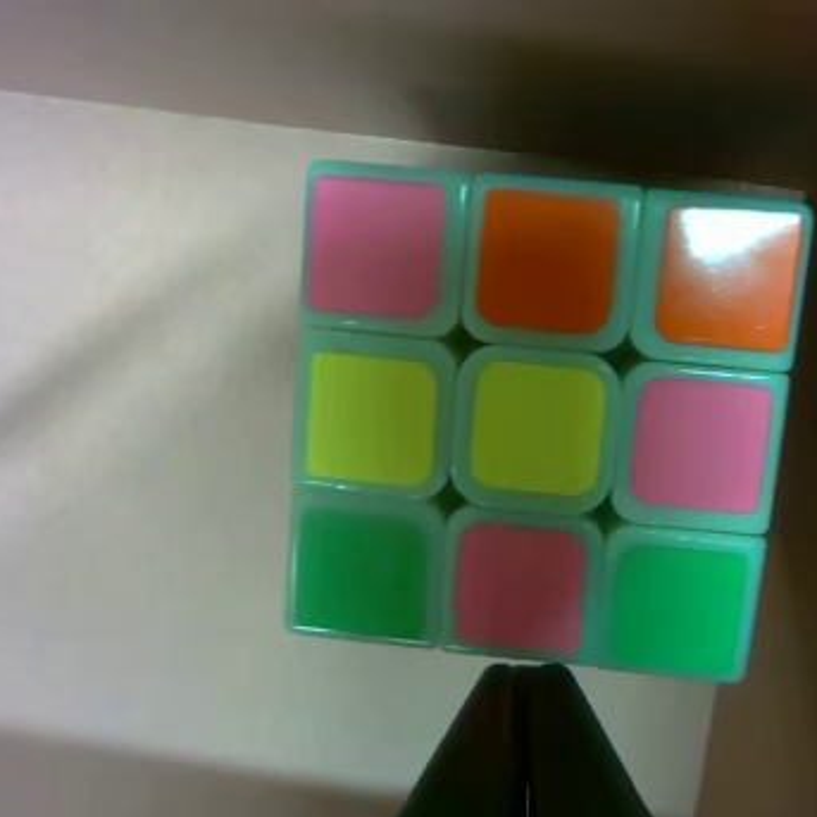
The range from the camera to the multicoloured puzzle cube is 0.084m.
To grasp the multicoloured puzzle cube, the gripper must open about 0.054m.
